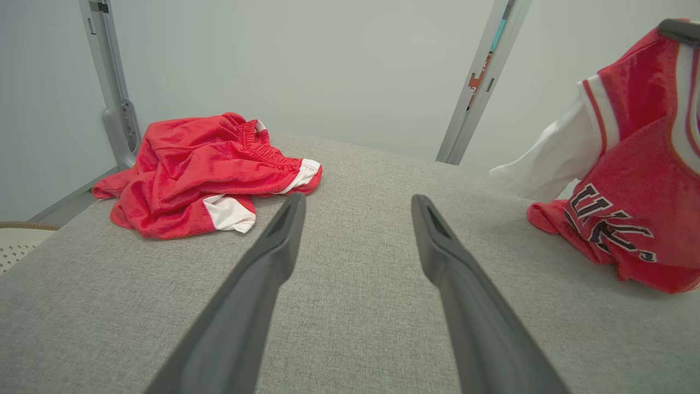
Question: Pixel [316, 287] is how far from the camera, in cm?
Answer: 22 centimeters.

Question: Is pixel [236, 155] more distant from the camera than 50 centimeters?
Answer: No.

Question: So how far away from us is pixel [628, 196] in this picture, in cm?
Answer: 25 centimeters.

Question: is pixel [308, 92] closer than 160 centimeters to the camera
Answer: Yes.

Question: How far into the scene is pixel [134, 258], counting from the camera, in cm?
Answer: 22 centimeters.

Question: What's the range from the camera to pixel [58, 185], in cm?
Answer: 59 centimeters.

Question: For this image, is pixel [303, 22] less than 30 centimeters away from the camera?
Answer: No.

